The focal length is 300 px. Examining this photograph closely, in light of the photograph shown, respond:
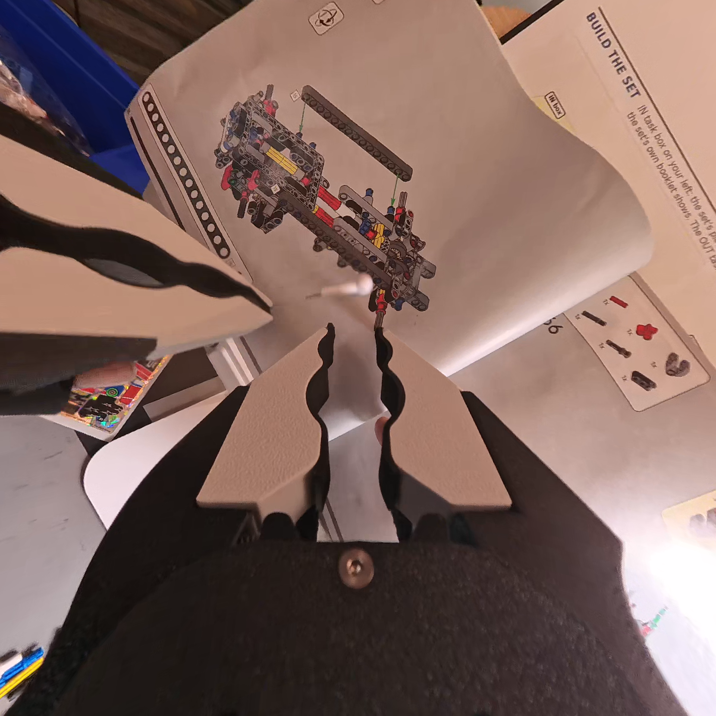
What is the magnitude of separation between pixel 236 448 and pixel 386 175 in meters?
0.143

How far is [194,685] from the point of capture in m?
0.038

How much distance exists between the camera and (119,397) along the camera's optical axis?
26.4cm

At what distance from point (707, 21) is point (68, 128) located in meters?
0.443

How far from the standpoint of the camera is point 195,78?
0.177m

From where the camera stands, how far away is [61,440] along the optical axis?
23.0 cm

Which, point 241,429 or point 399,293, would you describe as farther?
point 399,293

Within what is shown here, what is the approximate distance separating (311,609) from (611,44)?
236mm

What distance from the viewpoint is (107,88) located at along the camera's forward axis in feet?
0.945

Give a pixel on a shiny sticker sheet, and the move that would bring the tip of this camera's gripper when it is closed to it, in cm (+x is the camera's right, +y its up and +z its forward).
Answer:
(108,399), offset (-21.5, -5.0, 10.6)

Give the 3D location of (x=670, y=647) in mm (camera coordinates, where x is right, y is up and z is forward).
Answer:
(155, -144, 149)

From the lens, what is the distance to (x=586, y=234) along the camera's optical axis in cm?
12.0

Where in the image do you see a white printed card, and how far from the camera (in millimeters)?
[639, 116], 137 millimeters

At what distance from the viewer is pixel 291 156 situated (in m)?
0.164

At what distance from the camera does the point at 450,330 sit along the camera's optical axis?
0.140 meters

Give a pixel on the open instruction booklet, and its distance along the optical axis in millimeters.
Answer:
(484, 217), 134 millimeters

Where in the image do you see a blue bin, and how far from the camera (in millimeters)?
(77,77), 285 millimeters

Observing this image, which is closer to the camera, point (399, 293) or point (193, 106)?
point (399, 293)

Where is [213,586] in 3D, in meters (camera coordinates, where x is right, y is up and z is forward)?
(-0.023, -0.036, 0.047)

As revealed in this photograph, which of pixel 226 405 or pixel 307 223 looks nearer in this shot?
pixel 226 405

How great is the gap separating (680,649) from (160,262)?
11.71 inches
